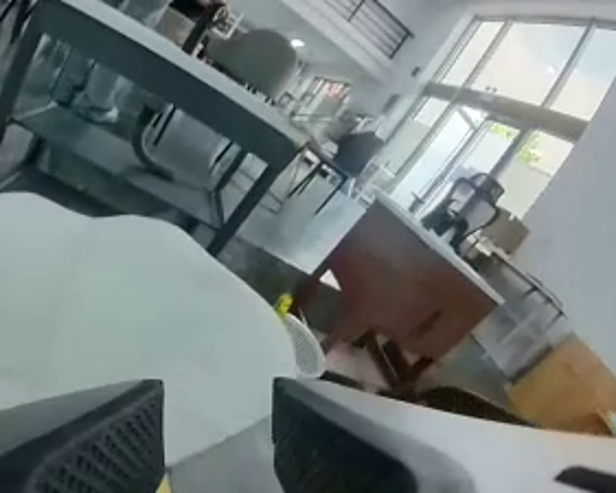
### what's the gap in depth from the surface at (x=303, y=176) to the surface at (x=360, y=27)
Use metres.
3.19 metres

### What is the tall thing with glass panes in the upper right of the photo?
A large window

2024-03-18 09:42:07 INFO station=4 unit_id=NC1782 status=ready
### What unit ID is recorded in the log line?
NC1782

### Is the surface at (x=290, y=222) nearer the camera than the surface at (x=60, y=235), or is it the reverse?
the surface at (x=60, y=235)

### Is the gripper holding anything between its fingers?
No, the gripper doesn't appear to be holding anything.

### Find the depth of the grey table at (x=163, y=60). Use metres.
0.60 metres

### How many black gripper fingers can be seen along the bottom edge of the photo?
There are two black gripper fingers.

